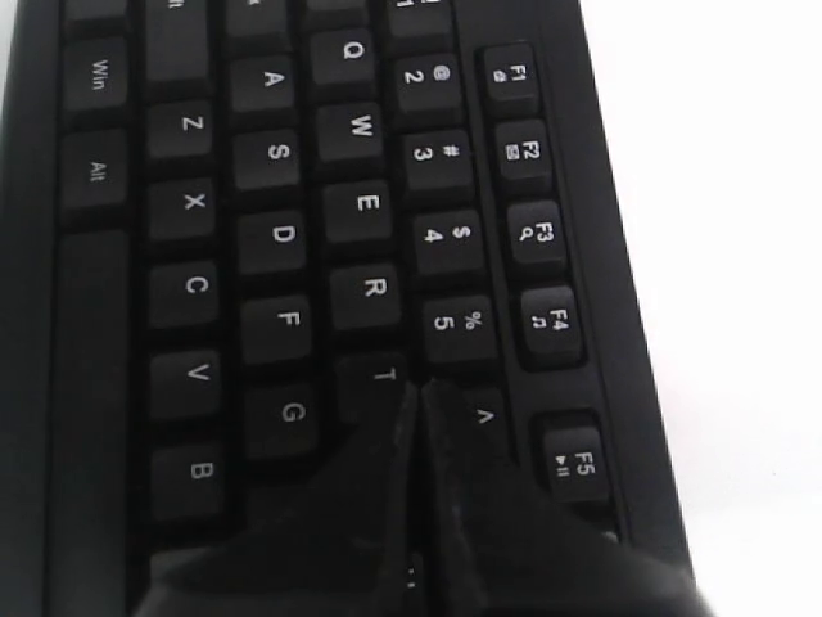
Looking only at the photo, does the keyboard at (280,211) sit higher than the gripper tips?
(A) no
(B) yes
B
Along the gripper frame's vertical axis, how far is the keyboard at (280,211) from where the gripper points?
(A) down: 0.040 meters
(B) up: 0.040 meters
B
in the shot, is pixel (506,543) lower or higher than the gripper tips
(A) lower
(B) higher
A
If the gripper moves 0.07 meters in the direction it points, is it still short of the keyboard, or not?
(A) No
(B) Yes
A
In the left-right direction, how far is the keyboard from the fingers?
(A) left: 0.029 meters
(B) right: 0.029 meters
A
